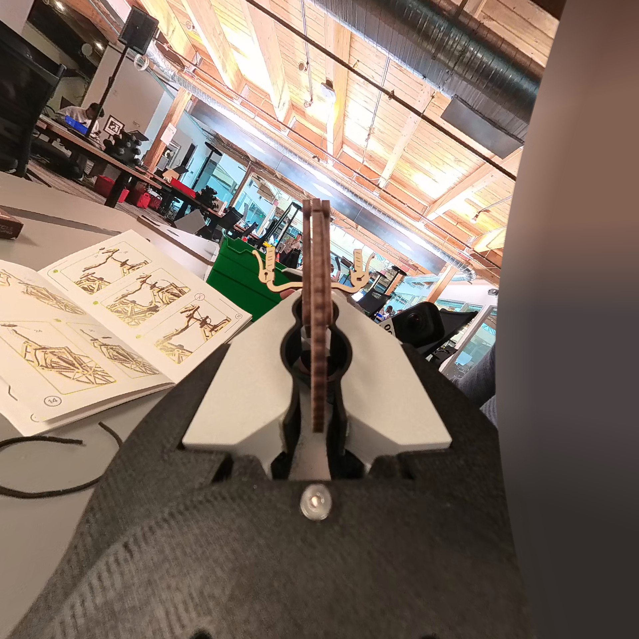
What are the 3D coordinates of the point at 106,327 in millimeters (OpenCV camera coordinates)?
(-171, 6, 215)

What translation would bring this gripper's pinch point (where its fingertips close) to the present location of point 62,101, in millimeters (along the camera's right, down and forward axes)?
(-4110, -3478, 4133)

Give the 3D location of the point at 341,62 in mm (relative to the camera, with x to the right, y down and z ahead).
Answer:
(239, -2784, 2899)

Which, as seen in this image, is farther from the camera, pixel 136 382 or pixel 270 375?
pixel 136 382

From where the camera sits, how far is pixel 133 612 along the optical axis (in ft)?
0.125

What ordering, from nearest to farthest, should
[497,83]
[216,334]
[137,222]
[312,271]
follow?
[312,271] → [216,334] → [137,222] → [497,83]

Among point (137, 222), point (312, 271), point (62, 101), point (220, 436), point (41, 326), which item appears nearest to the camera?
point (220, 436)

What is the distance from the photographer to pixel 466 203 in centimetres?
490.0

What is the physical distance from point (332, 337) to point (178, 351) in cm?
16.5

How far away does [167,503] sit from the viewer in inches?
2.10

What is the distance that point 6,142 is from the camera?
1.410 m

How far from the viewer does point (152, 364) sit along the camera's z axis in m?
0.206

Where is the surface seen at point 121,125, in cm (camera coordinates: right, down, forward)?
(-302.8, -296.2, 410.3)

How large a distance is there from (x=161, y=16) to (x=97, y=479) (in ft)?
24.893

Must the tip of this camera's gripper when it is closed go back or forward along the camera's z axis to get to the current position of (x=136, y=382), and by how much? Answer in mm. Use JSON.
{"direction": "forward", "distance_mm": 21}

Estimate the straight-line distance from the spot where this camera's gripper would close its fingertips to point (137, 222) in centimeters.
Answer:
69.1

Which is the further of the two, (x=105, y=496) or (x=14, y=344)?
(x=14, y=344)

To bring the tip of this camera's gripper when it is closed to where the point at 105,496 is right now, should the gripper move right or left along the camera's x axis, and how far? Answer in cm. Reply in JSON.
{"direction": "left", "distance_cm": 4.3}

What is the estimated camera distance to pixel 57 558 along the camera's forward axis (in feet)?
0.301

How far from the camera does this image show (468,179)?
13.617 feet

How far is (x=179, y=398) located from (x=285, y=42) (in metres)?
5.638

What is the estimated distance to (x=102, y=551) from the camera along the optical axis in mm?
47

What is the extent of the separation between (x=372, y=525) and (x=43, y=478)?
0.139 meters

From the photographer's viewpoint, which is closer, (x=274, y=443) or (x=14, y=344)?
(x=274, y=443)

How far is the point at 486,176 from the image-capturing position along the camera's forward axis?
3.524 meters

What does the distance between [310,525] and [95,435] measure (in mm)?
145

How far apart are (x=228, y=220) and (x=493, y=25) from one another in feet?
12.510
